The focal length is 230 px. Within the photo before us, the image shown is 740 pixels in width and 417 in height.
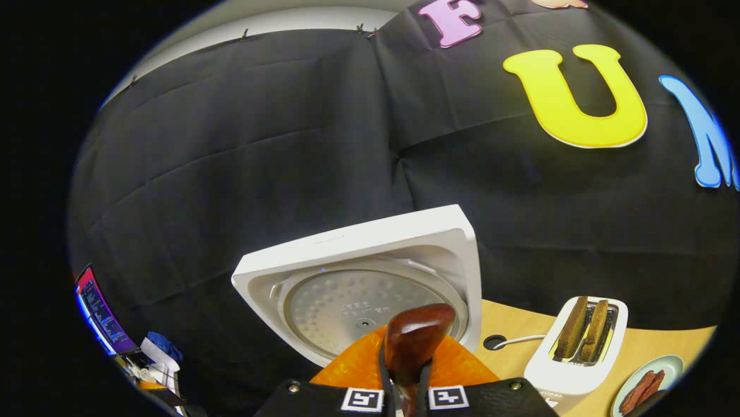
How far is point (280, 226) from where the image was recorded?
0.67m

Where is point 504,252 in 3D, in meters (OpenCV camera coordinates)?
(0.335, 0.120, 0.491)

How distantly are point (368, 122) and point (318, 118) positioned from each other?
18.9cm

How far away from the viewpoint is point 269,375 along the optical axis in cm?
58.9

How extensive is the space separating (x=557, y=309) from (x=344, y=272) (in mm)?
580

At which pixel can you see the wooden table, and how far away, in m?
[511,326], 0.365 m

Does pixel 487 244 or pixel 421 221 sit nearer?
pixel 421 221

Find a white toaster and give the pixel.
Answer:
[576, 358]

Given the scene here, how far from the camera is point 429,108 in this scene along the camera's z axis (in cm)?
57.2

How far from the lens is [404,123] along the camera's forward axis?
641 millimetres

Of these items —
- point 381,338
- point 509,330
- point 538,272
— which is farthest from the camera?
point 538,272

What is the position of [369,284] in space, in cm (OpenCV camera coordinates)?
(-0.1, 6.4, 16.2)

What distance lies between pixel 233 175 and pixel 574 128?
0.87m

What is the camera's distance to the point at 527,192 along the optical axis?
41.8 cm

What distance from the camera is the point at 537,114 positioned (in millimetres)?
347

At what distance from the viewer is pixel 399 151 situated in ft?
2.36

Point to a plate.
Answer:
[671, 369]

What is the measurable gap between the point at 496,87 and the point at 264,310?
0.63 meters

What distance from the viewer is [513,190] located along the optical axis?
446 mm

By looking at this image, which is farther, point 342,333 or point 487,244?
point 487,244

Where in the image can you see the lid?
[373, 292]
